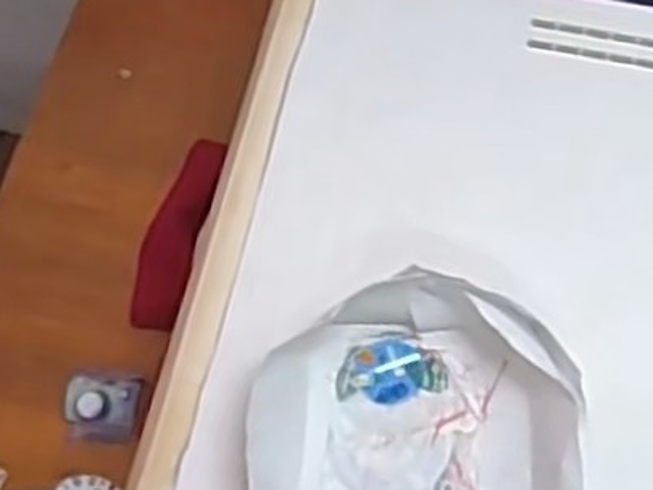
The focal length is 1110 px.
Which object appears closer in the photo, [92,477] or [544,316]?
[544,316]

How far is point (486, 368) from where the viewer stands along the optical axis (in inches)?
22.97

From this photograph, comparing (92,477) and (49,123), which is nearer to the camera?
(92,477)

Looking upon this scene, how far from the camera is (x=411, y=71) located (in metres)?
0.668

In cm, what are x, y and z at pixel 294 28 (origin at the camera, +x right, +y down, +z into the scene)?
(-1.9, -13.3, 68.5)

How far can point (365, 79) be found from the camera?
0.666 metres

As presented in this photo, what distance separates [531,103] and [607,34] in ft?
0.221

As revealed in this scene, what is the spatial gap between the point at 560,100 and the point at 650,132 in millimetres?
57

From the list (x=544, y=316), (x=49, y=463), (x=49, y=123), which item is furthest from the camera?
(x=49, y=123)

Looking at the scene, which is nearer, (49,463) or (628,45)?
(628,45)

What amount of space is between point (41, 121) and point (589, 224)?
1.453 ft

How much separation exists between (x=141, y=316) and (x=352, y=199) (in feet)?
0.727

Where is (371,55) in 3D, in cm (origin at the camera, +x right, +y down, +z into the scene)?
(2.8, -11.5, 67.3)

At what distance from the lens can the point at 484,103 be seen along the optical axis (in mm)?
659

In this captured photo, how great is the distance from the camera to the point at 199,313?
0.619m

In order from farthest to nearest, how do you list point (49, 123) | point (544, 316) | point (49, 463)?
point (49, 123) > point (49, 463) > point (544, 316)

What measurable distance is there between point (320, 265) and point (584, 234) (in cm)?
15.3

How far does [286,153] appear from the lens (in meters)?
0.652

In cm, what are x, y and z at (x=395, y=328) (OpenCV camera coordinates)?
(3.8, 4.5, 60.0)

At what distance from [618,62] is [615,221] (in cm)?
10.4

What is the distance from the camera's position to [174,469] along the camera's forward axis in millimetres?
583

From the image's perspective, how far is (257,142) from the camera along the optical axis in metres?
0.655

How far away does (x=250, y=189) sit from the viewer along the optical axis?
0.646 m
